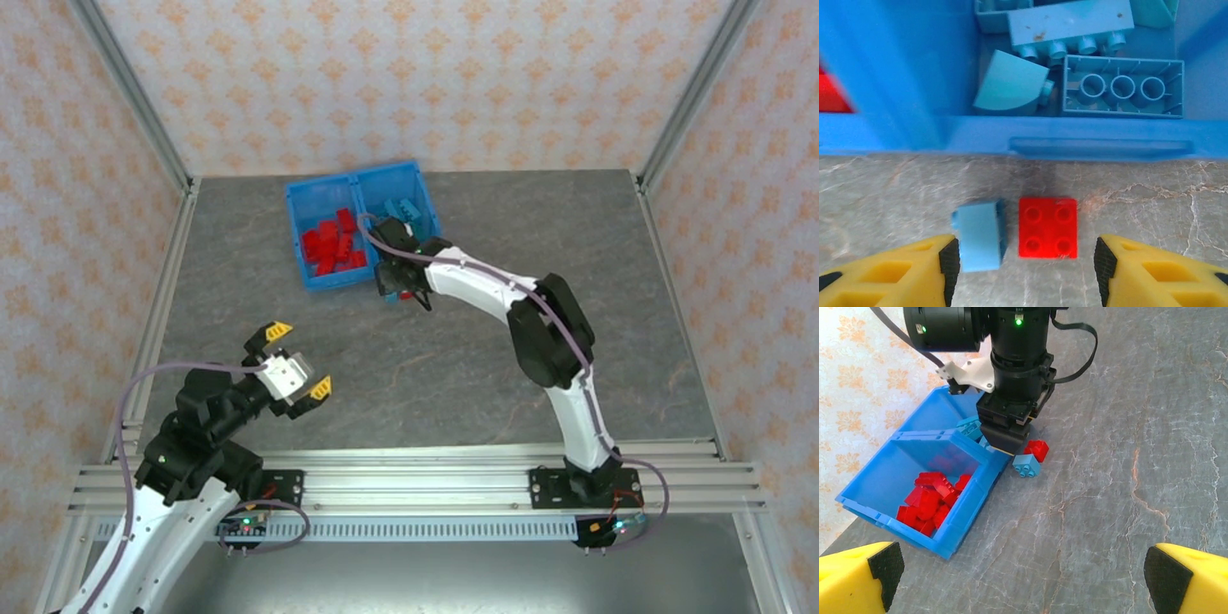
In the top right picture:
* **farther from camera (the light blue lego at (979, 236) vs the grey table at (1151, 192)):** grey table
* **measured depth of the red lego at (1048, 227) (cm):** 13.2
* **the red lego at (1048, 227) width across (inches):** 1.2
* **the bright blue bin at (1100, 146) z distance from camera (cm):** 10.1
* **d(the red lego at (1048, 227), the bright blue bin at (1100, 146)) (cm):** 5.6
